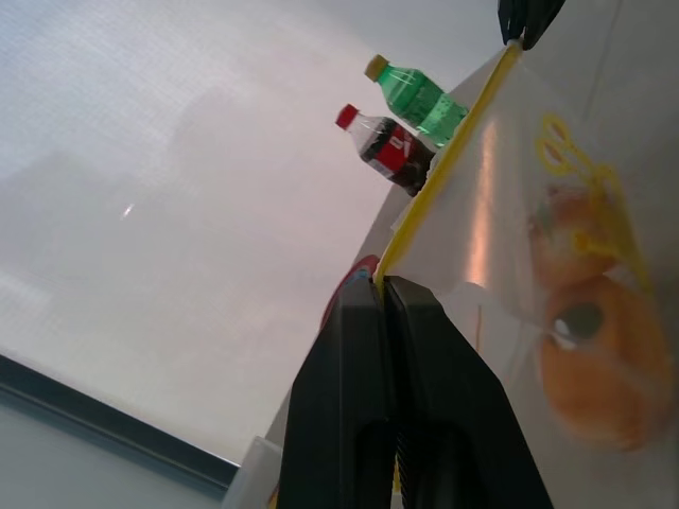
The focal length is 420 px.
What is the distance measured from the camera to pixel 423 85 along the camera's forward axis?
1.817 ft

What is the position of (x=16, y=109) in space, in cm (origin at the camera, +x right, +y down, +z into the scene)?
(-59.1, -27.7, 75.5)

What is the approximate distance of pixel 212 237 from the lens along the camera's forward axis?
85.8cm

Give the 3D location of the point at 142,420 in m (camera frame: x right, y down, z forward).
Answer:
(-0.393, 0.323, 0.832)

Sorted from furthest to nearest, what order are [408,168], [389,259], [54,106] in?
[54,106] > [408,168] > [389,259]

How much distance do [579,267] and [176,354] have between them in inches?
31.89

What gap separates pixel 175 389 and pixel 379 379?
2.895 feet

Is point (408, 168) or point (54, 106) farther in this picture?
point (54, 106)

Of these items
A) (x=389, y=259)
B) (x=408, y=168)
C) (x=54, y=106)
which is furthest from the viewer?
(x=54, y=106)

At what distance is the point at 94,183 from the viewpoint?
804 mm

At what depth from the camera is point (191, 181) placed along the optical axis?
843 mm

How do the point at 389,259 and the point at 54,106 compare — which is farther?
the point at 54,106

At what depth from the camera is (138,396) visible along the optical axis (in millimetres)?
835

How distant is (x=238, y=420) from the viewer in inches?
33.90

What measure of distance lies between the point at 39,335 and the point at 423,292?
0.95 m

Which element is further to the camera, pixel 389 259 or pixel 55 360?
pixel 55 360

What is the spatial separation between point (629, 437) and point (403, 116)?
1.620 feet

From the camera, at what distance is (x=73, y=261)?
808 millimetres

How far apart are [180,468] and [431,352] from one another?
2.990 feet

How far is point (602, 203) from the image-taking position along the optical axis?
0.21m

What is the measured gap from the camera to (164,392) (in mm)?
838

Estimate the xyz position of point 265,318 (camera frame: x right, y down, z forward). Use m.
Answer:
(-0.154, 0.125, 0.884)

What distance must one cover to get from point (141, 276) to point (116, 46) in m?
0.45
